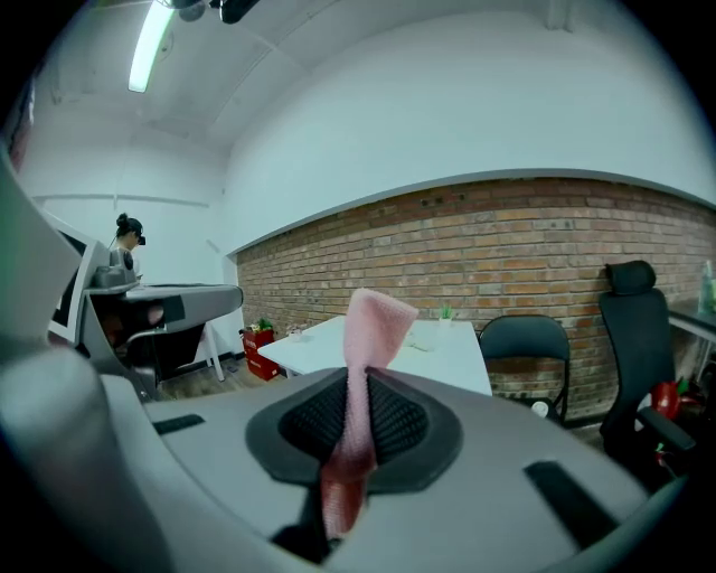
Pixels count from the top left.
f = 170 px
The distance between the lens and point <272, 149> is 124.3 centimetres.
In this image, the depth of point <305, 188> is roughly 104.0 centimetres.
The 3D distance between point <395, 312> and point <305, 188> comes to 119.5 centimetres.
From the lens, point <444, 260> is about 78.9 centimetres away.
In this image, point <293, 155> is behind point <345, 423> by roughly 99.9 centimetres.
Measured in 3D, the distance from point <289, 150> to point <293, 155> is 10.0 centimetres.
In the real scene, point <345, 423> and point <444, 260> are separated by 85.0 centimetres, point to point.
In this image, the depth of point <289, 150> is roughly 111.7 centimetres.
